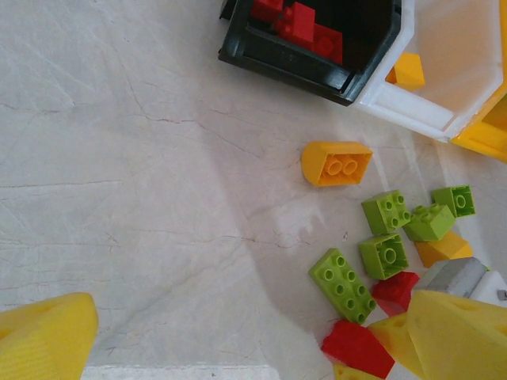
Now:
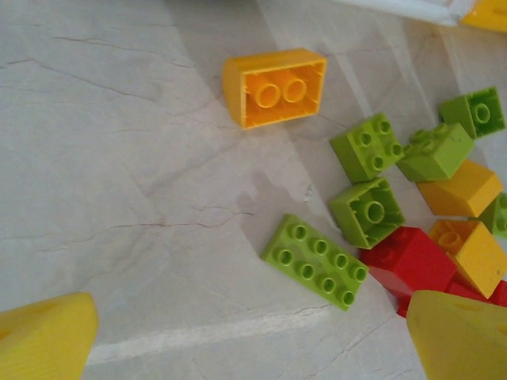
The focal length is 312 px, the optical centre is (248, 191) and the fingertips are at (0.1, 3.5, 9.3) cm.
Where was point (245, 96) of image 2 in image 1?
[323, 166]
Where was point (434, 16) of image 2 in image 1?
[434, 135]
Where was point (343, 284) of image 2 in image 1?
[359, 307]
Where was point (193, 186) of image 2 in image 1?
[276, 218]
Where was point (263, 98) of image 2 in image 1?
[331, 169]
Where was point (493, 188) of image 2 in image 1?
[466, 252]
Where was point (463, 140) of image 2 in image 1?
[449, 217]
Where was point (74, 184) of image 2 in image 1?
[205, 202]
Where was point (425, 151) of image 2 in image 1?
[424, 220]
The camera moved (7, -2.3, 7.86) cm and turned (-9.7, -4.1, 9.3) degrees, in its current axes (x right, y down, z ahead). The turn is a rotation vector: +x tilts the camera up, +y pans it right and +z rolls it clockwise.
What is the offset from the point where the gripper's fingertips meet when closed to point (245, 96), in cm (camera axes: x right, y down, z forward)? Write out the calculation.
Same point in image 1: (323, 166)
Lens distortion: small
With the camera's turn undone = (323, 166) rotated by (9.7, 4.1, -9.3) degrees = (340, 96)
Parallax in x = 340 - 245 = 95 px
Pixels from centre = 340 - 248 = 92 px
Depth = (focal length * move right - pixels from centre * move ahead) / parallax = (312 * 7 - 92 * 7.86) / 95 = (2184 - 723.12) / 95 = 1460.88 / 95 = 15.4 cm
Right of the camera = (x - centre x) * depth / focal length = (245 - 248) * 15.4 / 312 = -0.1 cm
Down from the camera = (y - centre y) * depth / focal length = (96 - 191) * 15.4 / 312 = -4.7 cm
Offset = (right, down, depth) - fingertips = (-0.1, -4.7, 15.4) - (0.1, 3.5, 9.3) = (-0.2, -8.2, 6.1) cm
Is that point where the fingertips would close? no
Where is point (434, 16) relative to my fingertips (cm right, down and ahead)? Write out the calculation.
Same point in image 1: (434, 135)
Lens distortion: small
With the camera's turn undone = (434, 135) rotated by (9.7, 4.1, -9.3) degrees = (460, 39)
Parallax in x = 460 - 434 = 26 px
Pixels from centre = 460 - 248 = 212 px
Depth = (focal length * move right - pixels from centre * move ahead) / parallax = (312 * 7 - 212 * 7.86) / 26 = (2184 - 1666.32) / 26 = 517.68 / 26 = 19.9 cm
Right of the camera ~ 12.0 cm
Down from the camera ~ -11.4 cm
Offset = (right, down, depth) - fingertips = (12.0, -11.4, 19.9) - (0.1, 3.5, 9.3) = (11.9, -14.9, 10.6) cm
Is that point where the fingertips would close? no
